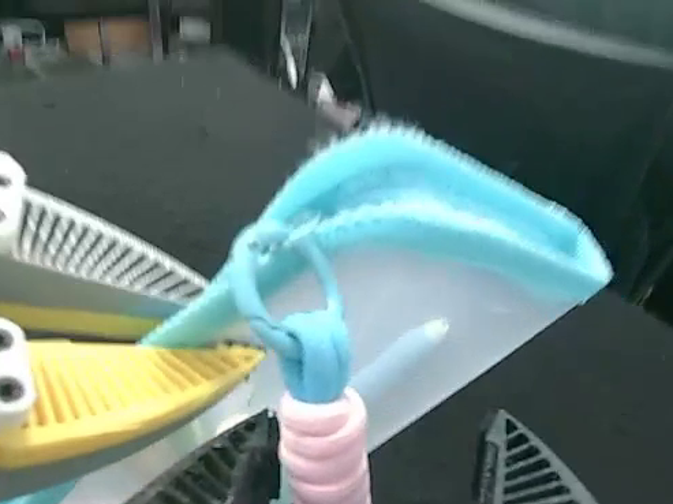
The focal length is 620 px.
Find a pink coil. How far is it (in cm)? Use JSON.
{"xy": [325, 471], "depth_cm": 11.9}
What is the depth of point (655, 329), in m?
0.437
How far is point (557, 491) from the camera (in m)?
0.104
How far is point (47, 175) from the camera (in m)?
0.475
